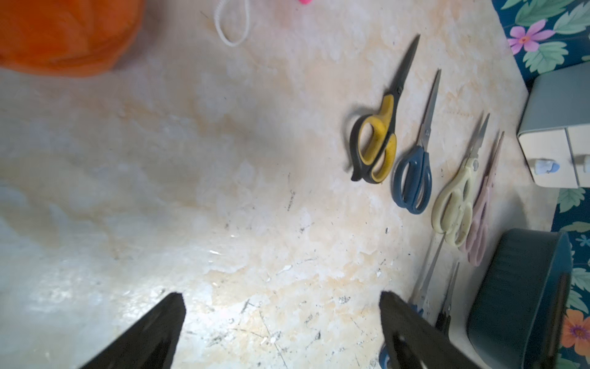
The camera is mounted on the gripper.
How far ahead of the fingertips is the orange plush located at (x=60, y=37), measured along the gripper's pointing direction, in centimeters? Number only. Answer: 2.6
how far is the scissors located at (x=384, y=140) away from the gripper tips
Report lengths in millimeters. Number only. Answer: 173
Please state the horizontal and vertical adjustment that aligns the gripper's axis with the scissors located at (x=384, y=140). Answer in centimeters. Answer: right: 9.8, then up: 3.4
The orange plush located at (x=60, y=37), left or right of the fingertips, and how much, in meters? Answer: left: 0.081
